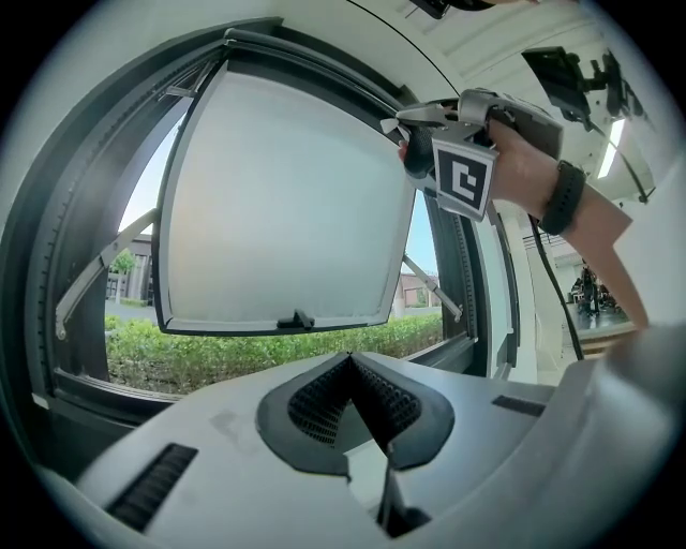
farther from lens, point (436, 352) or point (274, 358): Point (274, 358)
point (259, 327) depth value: 0.427 meters
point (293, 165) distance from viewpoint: 0.396 meters
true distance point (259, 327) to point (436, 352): 0.457 meters
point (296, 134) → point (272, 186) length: 0.177 meters
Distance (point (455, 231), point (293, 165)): 0.534 meters
